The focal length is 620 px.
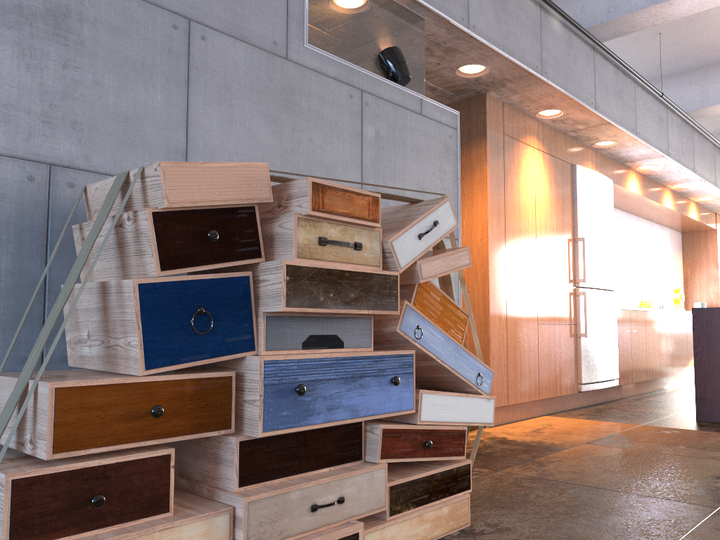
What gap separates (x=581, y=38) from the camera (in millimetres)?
5396

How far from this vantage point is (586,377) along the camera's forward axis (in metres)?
6.15

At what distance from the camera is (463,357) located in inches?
100

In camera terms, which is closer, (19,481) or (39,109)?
(19,481)

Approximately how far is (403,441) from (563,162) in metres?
4.61

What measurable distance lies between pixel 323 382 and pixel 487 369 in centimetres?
96

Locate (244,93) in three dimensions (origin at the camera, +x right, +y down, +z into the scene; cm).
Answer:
(-62, -82, 269)

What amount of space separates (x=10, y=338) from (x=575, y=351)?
16.9 ft

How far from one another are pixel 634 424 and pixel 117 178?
4.61m

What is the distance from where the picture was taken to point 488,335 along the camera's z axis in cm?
496

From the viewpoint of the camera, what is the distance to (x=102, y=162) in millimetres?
2212

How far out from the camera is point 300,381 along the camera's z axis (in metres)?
1.88

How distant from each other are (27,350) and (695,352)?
5.08 meters

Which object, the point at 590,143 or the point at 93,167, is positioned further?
the point at 590,143

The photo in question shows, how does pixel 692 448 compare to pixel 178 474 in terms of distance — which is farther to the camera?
pixel 692 448

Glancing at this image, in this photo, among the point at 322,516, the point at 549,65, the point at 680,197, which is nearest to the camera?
the point at 322,516

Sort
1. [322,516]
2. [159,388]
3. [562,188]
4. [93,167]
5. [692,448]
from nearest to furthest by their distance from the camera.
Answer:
1. [159,388]
2. [322,516]
3. [93,167]
4. [692,448]
5. [562,188]

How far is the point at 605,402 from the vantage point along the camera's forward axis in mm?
6654

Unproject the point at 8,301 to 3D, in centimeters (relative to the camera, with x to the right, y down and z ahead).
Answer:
(-119, 6, 197)

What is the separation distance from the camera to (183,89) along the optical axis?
8.11 ft

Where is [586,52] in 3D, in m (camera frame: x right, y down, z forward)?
(1.76, -2.03, 5.47)

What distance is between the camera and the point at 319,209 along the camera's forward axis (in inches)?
75.6

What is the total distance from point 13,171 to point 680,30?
6.80m
